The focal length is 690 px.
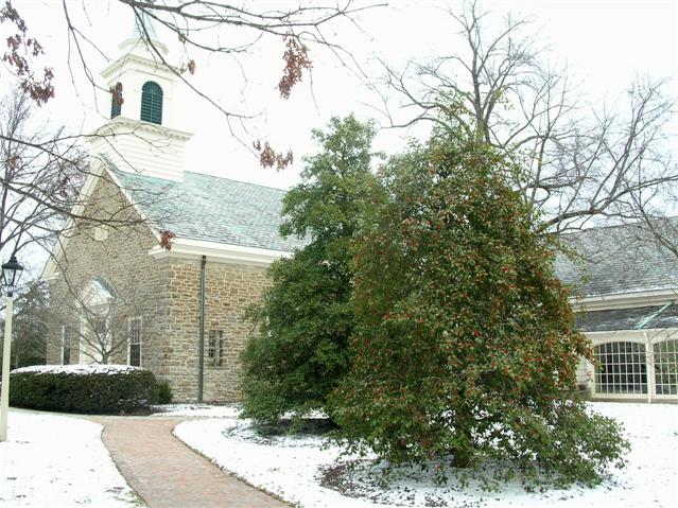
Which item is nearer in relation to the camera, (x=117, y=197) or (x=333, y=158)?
(x=333, y=158)

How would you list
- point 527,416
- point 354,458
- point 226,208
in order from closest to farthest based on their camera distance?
point 527,416 < point 354,458 < point 226,208

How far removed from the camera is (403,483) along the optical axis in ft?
27.1

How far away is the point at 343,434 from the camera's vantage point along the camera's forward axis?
29.1ft

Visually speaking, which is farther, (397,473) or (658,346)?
(658,346)

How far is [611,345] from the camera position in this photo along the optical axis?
21.6 m

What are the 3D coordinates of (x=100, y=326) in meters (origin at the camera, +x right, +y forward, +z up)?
(-6.95, 20.04, -2.10)

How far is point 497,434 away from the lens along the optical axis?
7.96m

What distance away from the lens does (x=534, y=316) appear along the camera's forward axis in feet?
26.7

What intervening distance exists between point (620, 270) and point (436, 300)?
57.7 feet

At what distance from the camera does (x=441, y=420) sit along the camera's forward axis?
804cm

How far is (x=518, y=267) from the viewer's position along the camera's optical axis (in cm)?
821

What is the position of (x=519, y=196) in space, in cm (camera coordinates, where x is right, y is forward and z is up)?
(233, 890, 74)

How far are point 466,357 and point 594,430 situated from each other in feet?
5.76

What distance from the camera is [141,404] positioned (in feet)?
60.4

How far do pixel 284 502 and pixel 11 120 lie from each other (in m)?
11.2

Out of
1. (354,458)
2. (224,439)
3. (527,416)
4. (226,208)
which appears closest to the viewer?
(527,416)

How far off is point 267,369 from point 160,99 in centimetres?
1700

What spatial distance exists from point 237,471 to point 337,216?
17.8ft

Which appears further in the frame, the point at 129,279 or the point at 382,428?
the point at 129,279

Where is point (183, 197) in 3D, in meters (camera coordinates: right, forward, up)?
(-5.57, 24.59, 2.01)

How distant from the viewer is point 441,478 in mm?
7942

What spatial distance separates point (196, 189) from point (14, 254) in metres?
14.4
